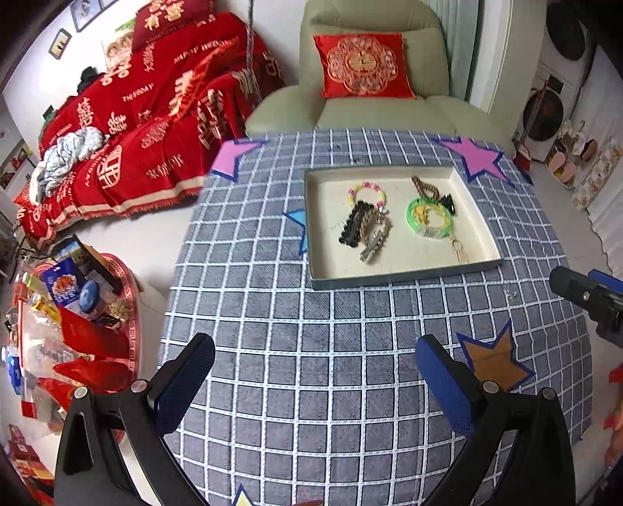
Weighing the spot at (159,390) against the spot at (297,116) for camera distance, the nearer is the spot at (159,390).
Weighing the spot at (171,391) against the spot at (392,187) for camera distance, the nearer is the spot at (171,391).
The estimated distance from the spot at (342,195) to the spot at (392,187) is 9.4 centimeters.
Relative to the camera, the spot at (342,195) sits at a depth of 39.3 centimeters.
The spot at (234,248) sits 36.4 centimeters from the camera.
